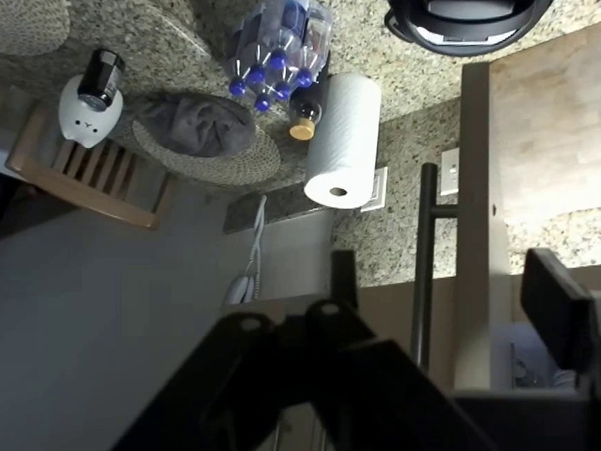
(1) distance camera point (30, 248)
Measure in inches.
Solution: 114.8 inches
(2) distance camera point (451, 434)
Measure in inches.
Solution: 2.8 inches
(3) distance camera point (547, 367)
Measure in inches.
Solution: 25.8 inches
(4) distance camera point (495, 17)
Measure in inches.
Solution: 25.3 inches
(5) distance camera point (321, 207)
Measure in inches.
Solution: 54.9 inches
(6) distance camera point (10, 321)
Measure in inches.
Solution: 104.9 inches
